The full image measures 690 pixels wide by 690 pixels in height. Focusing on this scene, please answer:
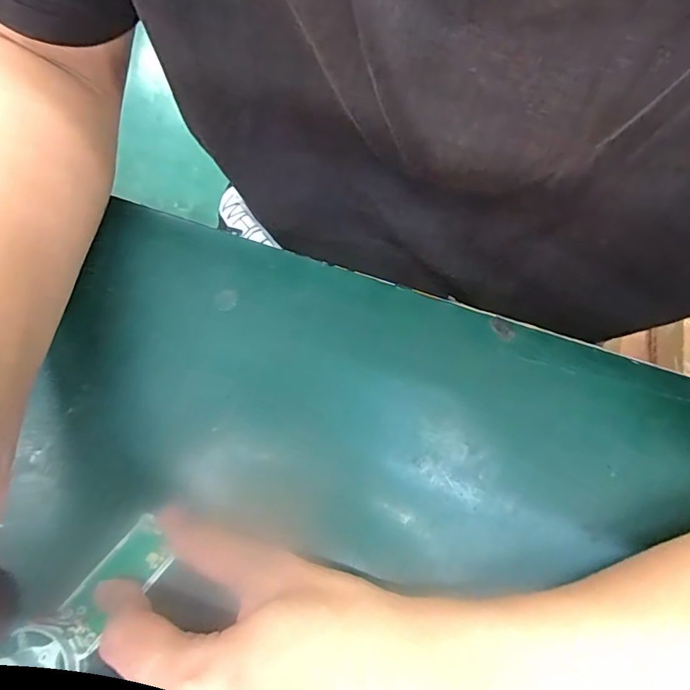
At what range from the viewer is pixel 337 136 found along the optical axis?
0.283 meters

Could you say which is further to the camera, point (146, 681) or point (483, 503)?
point (483, 503)

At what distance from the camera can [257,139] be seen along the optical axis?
289 millimetres

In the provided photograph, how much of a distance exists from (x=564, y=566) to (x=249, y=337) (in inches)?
7.57

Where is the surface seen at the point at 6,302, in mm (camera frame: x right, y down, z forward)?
(-136, -17, 197)

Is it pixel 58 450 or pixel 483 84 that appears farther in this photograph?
pixel 58 450

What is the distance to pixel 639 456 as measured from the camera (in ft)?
0.818

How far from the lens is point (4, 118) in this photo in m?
0.233

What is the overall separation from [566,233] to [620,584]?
0.565 feet

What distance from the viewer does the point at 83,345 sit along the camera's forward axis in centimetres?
26.3

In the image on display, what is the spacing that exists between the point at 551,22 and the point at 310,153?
0.152 m

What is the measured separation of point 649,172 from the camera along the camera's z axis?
0.212 m

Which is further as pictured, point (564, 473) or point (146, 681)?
point (564, 473)

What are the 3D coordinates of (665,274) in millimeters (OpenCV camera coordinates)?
(156, -34, 239)

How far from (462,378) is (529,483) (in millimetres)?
61

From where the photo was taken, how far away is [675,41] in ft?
0.520

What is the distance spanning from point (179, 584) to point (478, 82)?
10.10 inches

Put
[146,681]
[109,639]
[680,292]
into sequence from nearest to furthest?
[146,681]
[109,639]
[680,292]

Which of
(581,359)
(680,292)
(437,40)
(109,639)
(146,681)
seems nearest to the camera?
(146,681)

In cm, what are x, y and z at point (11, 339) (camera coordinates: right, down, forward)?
(-13.2, -0.2, 19.4)

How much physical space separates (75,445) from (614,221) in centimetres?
29.1

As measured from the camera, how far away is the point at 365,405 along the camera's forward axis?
0.852 ft

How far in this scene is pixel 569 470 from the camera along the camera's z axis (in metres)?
0.248
